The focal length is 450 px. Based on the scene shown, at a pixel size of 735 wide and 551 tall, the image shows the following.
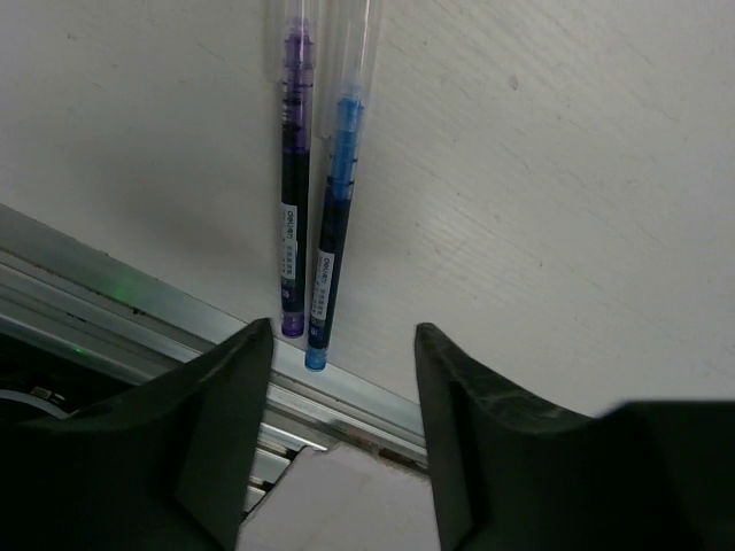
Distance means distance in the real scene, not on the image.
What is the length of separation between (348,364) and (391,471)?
0.076m

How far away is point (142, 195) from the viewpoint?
16.4cm

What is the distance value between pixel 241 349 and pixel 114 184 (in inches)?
3.67

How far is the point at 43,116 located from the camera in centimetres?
15.0

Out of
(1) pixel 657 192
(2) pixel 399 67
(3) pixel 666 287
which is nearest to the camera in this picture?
(2) pixel 399 67

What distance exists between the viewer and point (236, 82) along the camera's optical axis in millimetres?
146

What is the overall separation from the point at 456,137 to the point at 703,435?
0.137 m

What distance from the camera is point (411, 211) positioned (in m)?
0.168

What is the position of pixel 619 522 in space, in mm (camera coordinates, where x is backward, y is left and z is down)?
(-36, -21, 20)

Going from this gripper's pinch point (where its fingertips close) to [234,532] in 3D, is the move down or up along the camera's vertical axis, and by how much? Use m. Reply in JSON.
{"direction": "down", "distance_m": 0.042}

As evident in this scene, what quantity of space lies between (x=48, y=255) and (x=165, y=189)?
0.218ft

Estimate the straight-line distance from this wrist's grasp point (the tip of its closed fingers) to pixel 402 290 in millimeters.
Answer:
44

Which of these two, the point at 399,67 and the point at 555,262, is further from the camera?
the point at 555,262

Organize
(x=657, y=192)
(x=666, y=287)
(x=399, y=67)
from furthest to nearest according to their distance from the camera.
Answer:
1. (x=666, y=287)
2. (x=657, y=192)
3. (x=399, y=67)

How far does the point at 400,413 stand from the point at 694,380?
140 millimetres

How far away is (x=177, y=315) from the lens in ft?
0.655

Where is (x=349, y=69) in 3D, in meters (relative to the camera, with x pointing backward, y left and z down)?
(-0.145, 0.003, -0.068)

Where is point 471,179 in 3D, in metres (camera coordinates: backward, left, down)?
(-0.163, -0.041, -0.036)

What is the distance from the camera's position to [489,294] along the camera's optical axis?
0.612 ft

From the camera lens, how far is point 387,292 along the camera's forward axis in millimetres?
185

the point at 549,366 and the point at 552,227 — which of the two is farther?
the point at 549,366

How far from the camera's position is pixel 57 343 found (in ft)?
0.661

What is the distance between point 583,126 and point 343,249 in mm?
95

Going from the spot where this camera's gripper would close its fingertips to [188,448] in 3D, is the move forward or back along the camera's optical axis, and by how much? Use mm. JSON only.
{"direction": "back", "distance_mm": 74}

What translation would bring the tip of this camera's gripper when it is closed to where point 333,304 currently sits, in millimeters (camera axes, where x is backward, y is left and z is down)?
(-33, 5, -7)

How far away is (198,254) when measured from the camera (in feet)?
0.577
